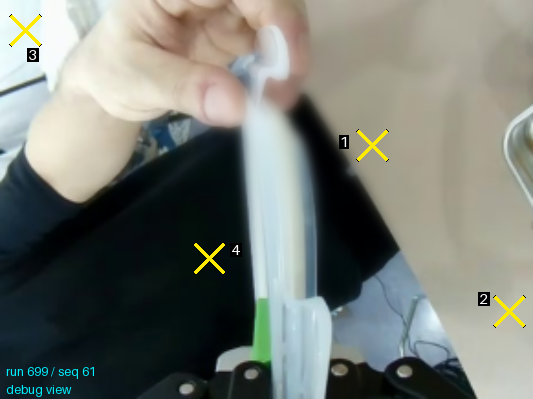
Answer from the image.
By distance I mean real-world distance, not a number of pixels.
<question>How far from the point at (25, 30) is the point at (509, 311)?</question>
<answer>About 91.1 in.</answer>
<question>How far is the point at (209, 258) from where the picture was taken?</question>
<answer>About 20.5 in.</answer>
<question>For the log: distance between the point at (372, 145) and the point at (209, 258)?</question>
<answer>About 9.5 in.</answer>
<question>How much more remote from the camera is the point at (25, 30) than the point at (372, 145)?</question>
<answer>About 52.8 in.</answer>
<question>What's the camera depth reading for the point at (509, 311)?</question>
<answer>About 16.5 in.</answer>
